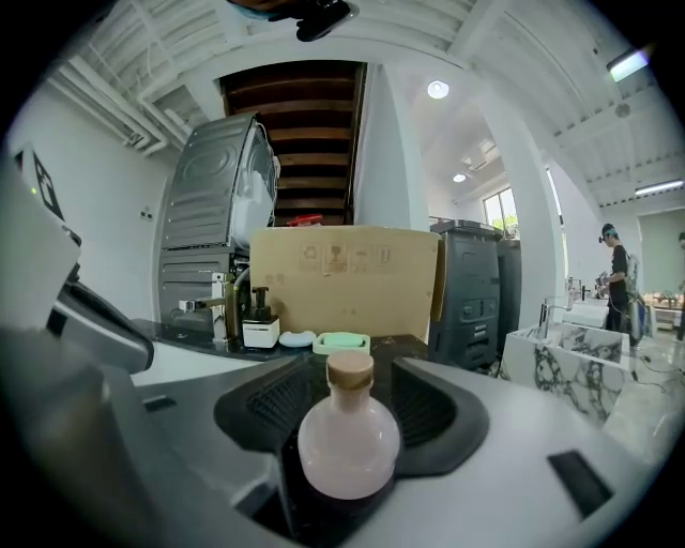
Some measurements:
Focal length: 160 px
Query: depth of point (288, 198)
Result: about 1902 millimeters
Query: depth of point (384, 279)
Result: about 398 millimeters
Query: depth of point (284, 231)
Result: about 373 millimeters
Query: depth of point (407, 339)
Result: about 397 millimeters
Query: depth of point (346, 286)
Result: about 392 millimeters
